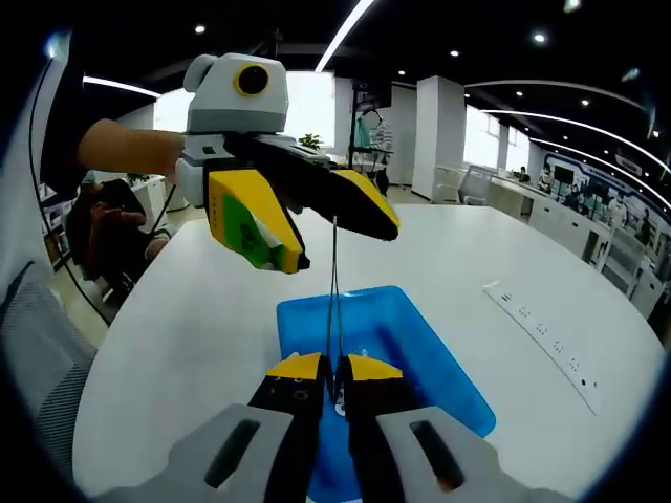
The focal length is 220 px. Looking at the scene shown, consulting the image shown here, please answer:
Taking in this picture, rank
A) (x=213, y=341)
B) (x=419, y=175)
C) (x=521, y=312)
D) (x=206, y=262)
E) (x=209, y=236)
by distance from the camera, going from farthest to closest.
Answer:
1. (x=419, y=175)
2. (x=209, y=236)
3. (x=206, y=262)
4. (x=521, y=312)
5. (x=213, y=341)

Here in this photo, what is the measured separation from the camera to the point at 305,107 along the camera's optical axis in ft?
11.445

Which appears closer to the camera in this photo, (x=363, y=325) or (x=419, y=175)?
(x=363, y=325)

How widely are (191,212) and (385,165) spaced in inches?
120.01

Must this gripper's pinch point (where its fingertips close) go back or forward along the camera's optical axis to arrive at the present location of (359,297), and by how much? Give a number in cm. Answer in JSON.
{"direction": "forward", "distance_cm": 8.3}

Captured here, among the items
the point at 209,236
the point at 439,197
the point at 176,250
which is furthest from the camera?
the point at 439,197

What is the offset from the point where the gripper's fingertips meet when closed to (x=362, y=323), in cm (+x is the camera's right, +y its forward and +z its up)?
(2.2, 9.6, -0.8)

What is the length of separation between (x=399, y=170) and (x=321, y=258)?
4.540m

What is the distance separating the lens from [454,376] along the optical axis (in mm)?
128

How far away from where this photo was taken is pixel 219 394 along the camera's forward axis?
148mm

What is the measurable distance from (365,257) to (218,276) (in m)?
0.243

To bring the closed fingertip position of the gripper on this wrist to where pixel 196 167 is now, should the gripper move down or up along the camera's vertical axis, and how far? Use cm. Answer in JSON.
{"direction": "up", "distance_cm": 10.6}

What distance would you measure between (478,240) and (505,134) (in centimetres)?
618.0

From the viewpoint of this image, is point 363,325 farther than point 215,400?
Yes

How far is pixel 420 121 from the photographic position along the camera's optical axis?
346.3cm

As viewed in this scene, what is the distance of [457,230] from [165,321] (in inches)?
24.88

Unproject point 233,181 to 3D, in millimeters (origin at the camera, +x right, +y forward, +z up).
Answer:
(-43, 81, 31)

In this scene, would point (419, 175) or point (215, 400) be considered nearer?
point (215, 400)

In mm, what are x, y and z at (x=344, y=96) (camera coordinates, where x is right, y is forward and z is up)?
(147, 3544, 3126)

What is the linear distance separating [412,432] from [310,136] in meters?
3.195

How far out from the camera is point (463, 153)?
11.375ft

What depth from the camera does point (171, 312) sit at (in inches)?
8.94

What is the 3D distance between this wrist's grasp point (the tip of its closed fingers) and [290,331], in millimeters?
77

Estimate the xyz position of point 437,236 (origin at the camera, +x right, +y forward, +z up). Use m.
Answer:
(0.231, 0.470, 0.045)

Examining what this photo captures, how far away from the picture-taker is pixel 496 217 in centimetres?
66.9

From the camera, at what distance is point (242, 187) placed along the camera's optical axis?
8.1cm

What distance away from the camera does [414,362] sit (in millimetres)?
175
